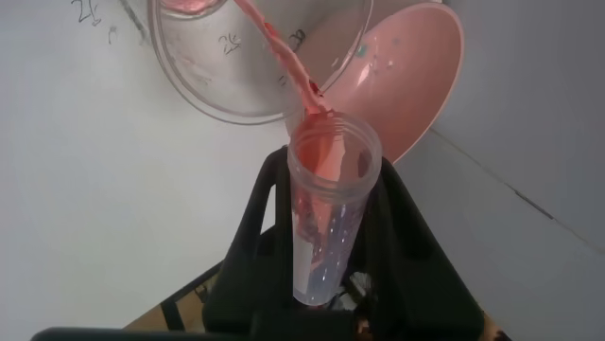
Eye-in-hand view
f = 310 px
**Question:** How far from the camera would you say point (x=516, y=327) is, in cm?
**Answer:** 53.6 cm.

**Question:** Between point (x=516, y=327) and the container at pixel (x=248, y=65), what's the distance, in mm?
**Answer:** 630 mm.

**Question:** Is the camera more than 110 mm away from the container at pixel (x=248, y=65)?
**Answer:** Yes.

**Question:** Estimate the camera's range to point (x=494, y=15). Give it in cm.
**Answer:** 26.0 cm.

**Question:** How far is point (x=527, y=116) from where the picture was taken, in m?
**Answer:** 0.290 m.

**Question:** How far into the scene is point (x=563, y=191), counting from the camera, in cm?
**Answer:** 30.4 cm.

